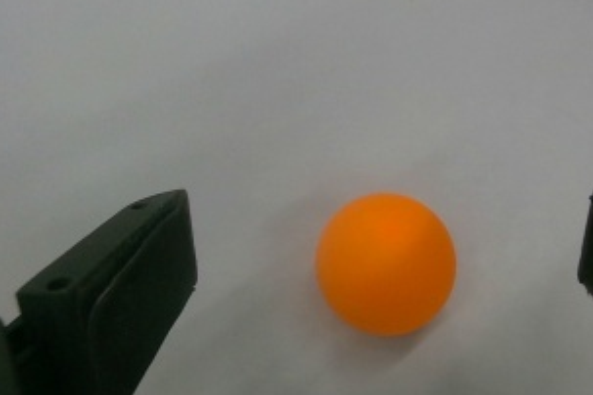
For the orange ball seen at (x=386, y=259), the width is 3.8 cm.
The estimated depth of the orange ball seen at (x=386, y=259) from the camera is 10.9 cm.
